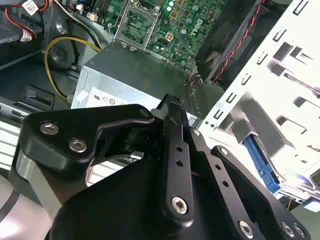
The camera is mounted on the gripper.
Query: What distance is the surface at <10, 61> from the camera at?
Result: 270 mm.
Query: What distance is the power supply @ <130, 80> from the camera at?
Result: 222 mm.
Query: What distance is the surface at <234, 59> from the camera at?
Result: 189 mm.
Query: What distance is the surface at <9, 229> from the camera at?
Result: 373 mm.
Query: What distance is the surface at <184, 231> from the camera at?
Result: 64 mm.
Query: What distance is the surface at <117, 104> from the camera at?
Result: 223 mm.
